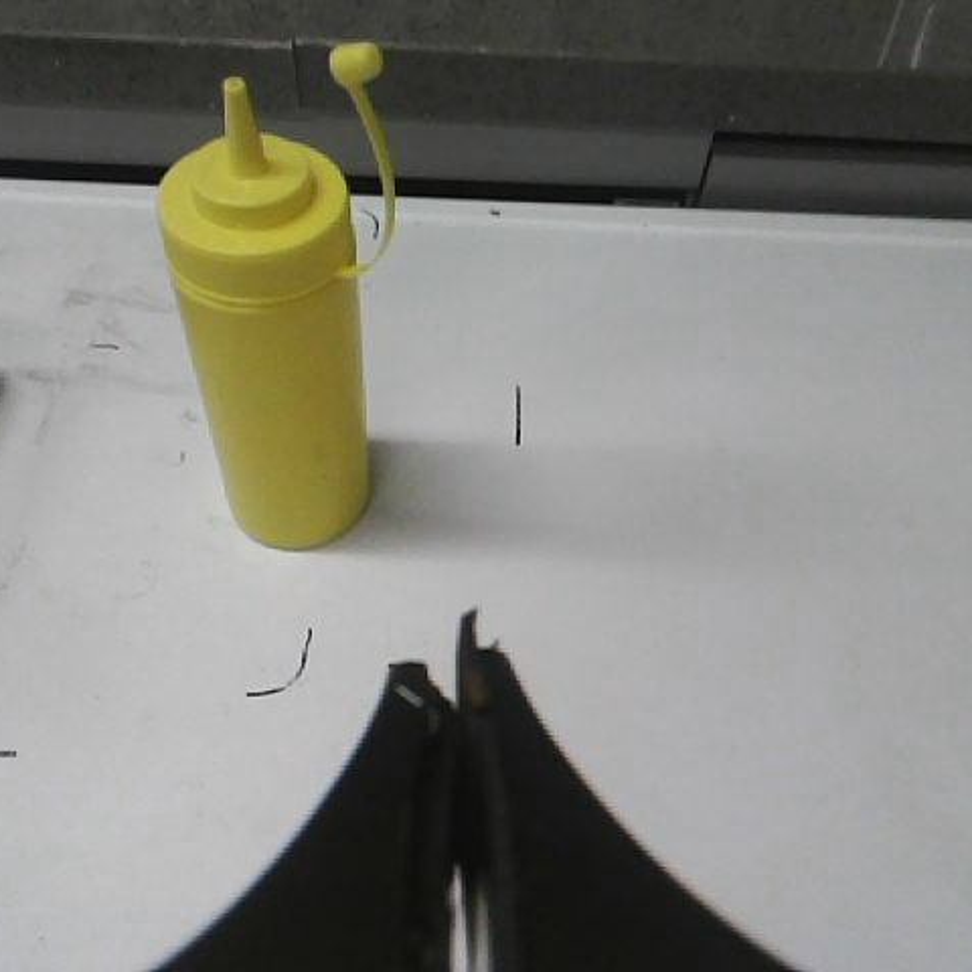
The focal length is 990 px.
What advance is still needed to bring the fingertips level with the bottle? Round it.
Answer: approx. 21 cm
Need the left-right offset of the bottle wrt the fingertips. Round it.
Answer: 6 cm to the left
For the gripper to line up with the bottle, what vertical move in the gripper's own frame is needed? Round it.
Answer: 3 cm up
